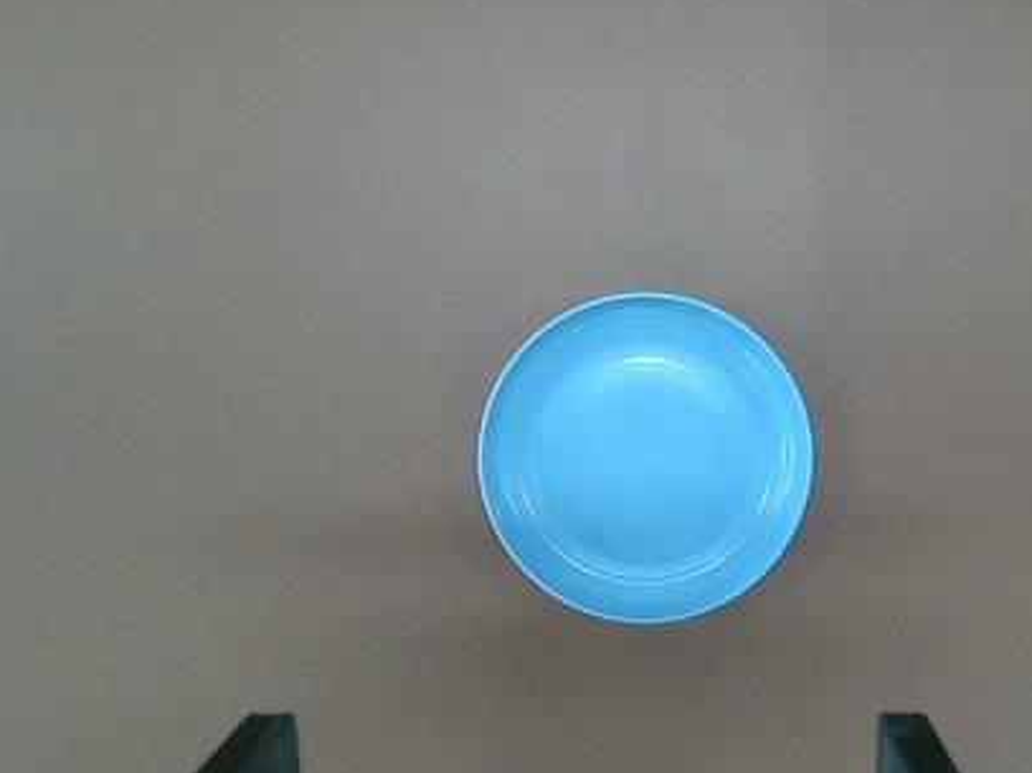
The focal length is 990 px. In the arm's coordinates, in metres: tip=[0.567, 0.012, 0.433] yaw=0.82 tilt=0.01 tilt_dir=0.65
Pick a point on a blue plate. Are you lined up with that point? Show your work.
Blue plate: at (647, 439)
Spot straight below the gripper: (629, 402)
Gap right in the picture ≈ 0.011 m
Gap up in the picture ≈ -0.023 m
Picture right, in the arm's axes = (cos(yaw), sin(yaw)) = (cos(0.82), sin(0.82)) = (0.682, 0.731)
Picture up, in the arm's axes = (-sin(yaw), cos(yaw)) = (-0.731, 0.682)
Move = gap right × picture right + gap up × picture up = 0.011 × (0.682, 0.731) + (-0.023) × (-0.731, 0.682) = (0.024, -0.008) m
Goal = tip + move = (0.567, 0.012) + (0.024, -0.008) = (0.591, 0.004) m
Distance to move = √(0.024² + (-0.008)²) = 0.025 m
Lined up (within 0.02 m)? 0.025 ≥ 0.02, so no
